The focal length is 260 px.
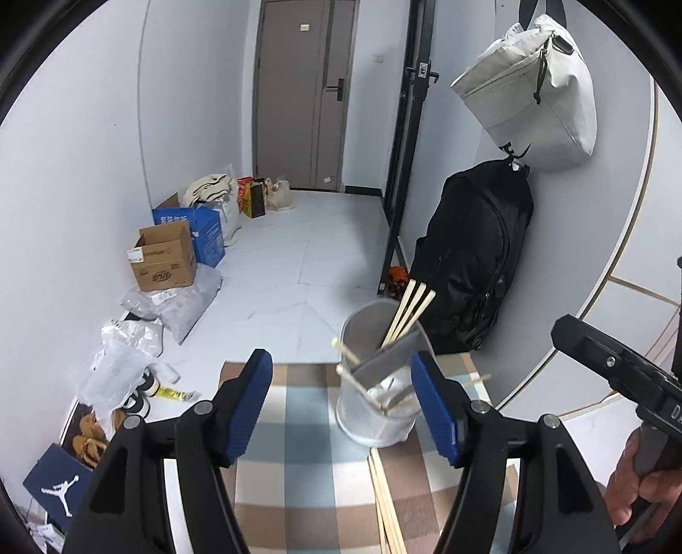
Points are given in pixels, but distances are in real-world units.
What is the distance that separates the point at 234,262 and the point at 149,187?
0.641 meters

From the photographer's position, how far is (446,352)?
54.8 cm

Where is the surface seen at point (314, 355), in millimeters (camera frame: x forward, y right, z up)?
(966, -97, -245)

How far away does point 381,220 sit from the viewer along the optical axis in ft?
6.497

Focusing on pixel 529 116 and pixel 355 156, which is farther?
pixel 355 156

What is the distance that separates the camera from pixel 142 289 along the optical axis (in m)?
0.911

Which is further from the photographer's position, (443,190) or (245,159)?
(245,159)

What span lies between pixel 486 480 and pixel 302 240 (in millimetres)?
1648

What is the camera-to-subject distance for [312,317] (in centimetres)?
111.8

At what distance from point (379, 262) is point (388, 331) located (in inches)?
47.73

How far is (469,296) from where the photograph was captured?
0.467 metres

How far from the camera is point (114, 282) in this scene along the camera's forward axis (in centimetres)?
78.9

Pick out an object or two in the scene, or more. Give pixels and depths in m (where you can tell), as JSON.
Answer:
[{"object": "cardboard box", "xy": [164, 260], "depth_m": 0.883}, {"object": "checked cloth", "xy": [307, 460], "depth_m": 0.300}, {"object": "blue box", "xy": [200, 230], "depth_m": 1.109}, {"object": "black backpack", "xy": [473, 264], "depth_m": 0.427}, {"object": "hanging white bag", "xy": [533, 90]}, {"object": "pale grey utensil holder", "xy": [372, 413], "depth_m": 0.253}]

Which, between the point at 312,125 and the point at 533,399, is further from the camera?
the point at 312,125

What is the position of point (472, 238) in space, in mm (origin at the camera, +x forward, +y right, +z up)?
(422, 235, 93)

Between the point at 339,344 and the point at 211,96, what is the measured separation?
6.406 ft

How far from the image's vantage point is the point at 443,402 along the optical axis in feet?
0.262

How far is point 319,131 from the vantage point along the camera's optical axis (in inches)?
81.52
